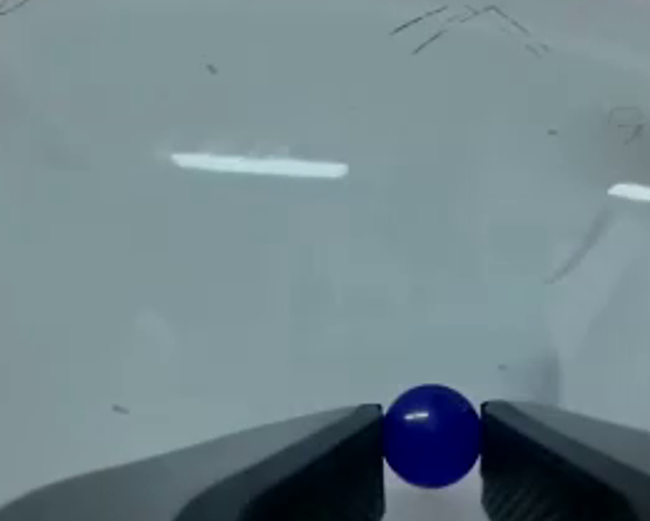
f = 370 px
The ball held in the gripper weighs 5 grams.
Prompt: What's the camera depth reading for the spot at [197, 332]?
Response: around 7.4 inches

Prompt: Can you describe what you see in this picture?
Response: I see a small, shiny ball held between my two gripper fingers above a pale, glossy surface with some dark marks and bright light reflections.

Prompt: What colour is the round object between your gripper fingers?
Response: It is dark blue.

Prompt: Find the depth of the spot at [227, 350].
Response: around 7.4 inches

Prompt: Work out how far the spot at [586, 402] is from the camera's viewpoint.
Response: around 6.9 inches

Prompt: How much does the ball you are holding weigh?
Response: The ball weighs 5 grams.

Prompt: Which one is more distant from the lens: the blue round magnet near [432, 437] or the spot at [80, 225]?
Response: the spot at [80, 225]

